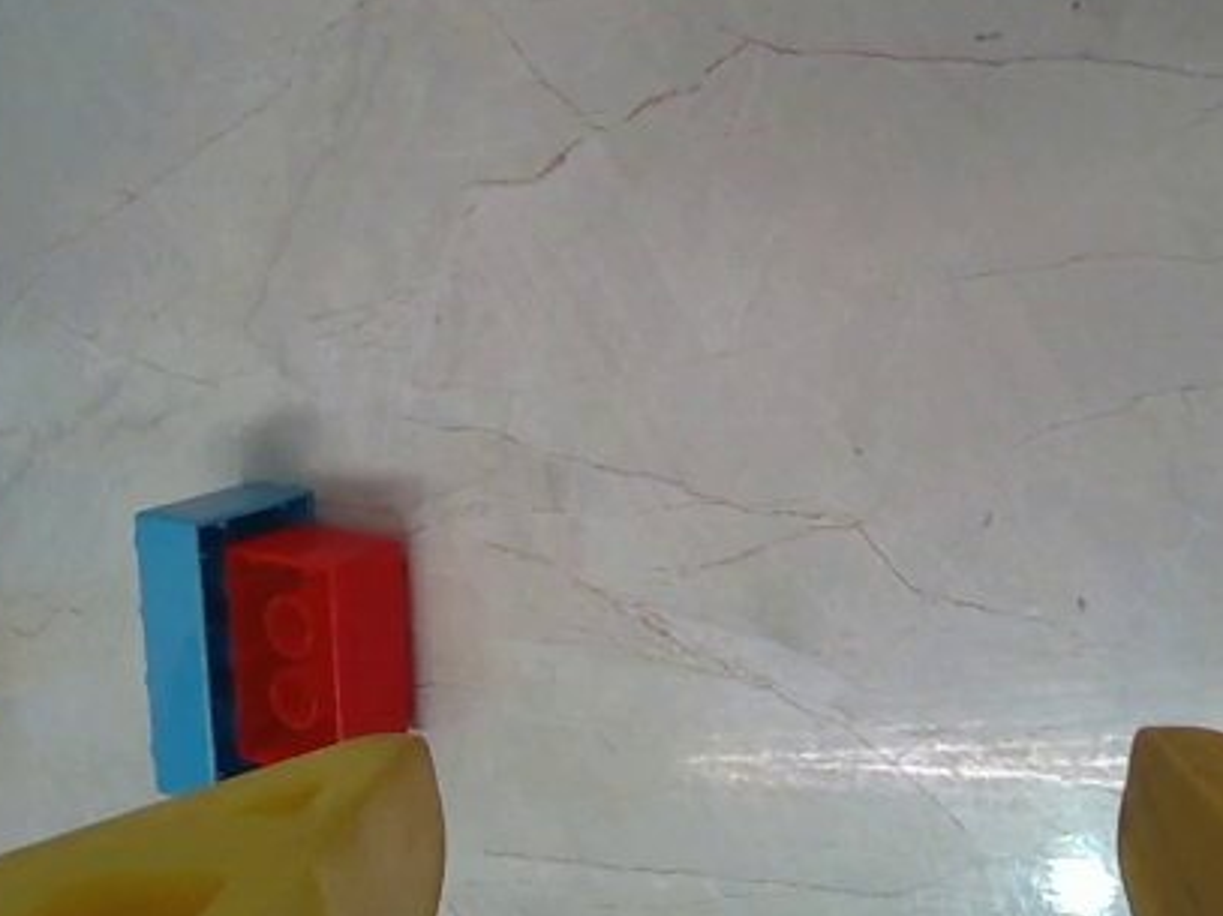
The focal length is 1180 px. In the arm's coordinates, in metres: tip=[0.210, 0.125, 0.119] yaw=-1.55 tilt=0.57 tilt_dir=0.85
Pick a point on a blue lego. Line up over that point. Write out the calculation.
Blue lego: at (187, 536)
Going straight down, the gripper lands at: (1067, 513)
Offset right in the picture ~ -0.172 m
Offset up in the picture ~ -0.013 m
Picture right, in the arm's axes = (cos(yaw), sin(yaw)) = (cos(-1.55), sin(-1.55)) = (0.021, -1.000)
Picture up, in the arm's axes = (-sin(yaw), cos(yaw)) = (1.000, 0.021)
Move = offset right * picture right + offset up * picture up = -0.172 * (0.021, -1.000) + (-0.013) * (1.000, 0.021) = (-0.017, 0.172) m
New position = tip + move = (0.210, 0.125) + (-0.017, 0.172) = (0.193, 0.297) m
Length of the move = sqrt((-0.017)**2 + 0.172**2) = 0.173 m
Lined up to begin with (within 0.02 m)? 0.173 >= 0.02, so no
